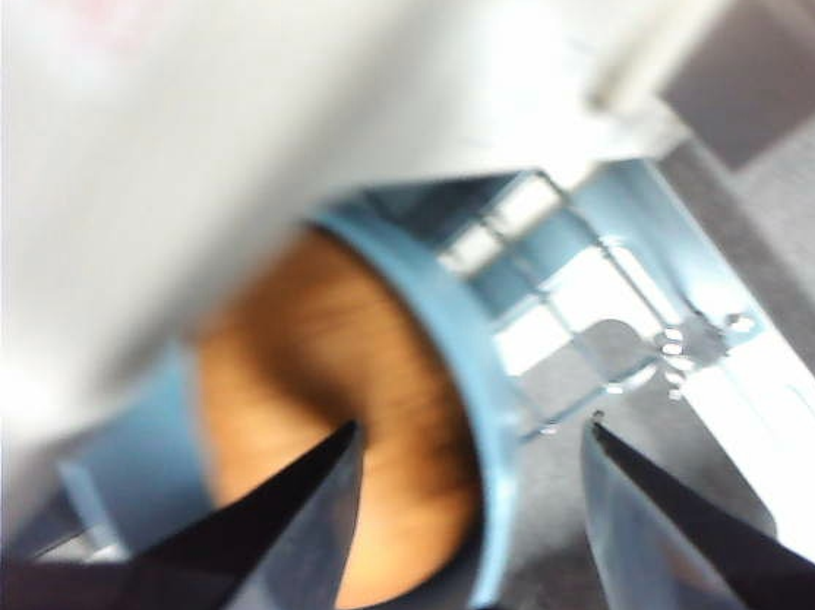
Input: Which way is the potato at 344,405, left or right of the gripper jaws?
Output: Left
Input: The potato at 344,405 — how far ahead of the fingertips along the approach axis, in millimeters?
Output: 9 millimeters
